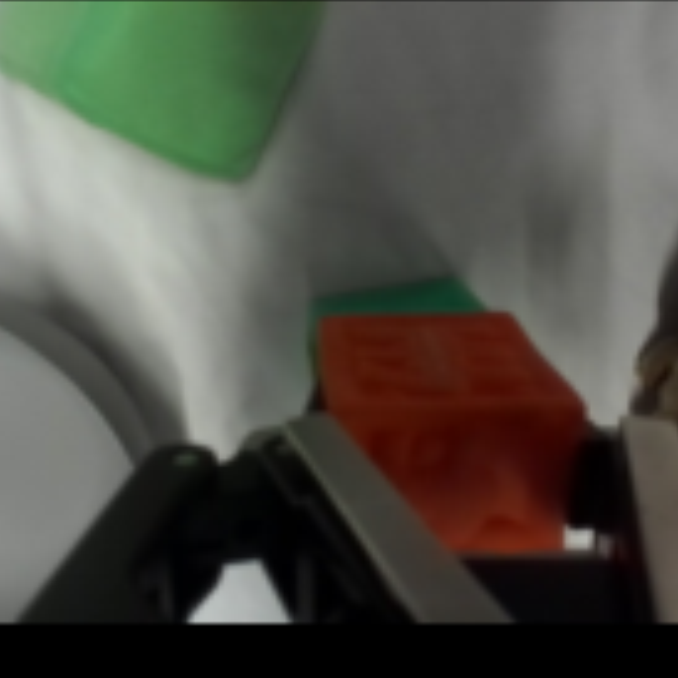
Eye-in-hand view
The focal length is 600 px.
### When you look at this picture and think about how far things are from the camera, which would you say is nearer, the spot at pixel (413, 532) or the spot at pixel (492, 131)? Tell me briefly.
The spot at pixel (413, 532) is closer to the camera.

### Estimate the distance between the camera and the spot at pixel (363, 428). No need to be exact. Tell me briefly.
That's 12cm.

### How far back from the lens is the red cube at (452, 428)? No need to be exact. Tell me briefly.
It's roughly 12cm from the lens.

